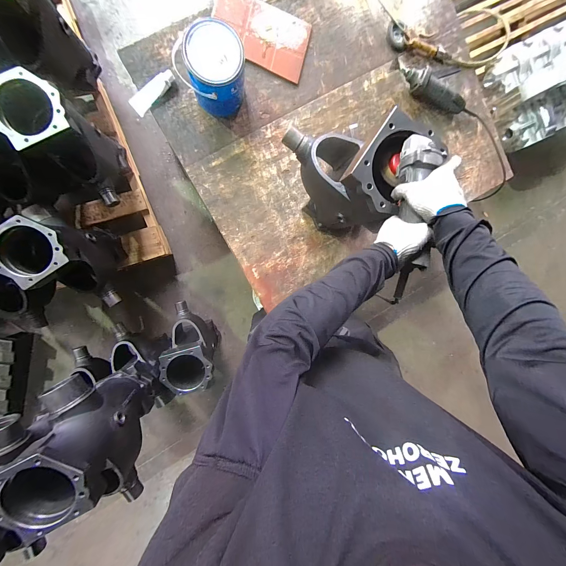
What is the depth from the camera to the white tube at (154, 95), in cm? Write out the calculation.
Edge pixels: (172, 72), (134, 110)
Physical size parallel to the image plane ≈ 15.8 cm
Size in the image = √((172 - 134)² + (110 - 72)²) = 54 px
Focal length ≈ 250 px
Distance from the camera = focal length · physical size / size in the image = 250 · 15.8 / 54 = 73.1 cm
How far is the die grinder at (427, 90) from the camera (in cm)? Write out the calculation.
Edge pixels: (398, 58), (459, 113)
Physical size parallel to the image plane ≈ 28.2 cm
Size in the image = √((459 - 398)² + (113 - 58)²) = 82 px
Distance from the camera = focal length · physical size / size in the image = 250 · 28.2 / 82 = 86.0 cm
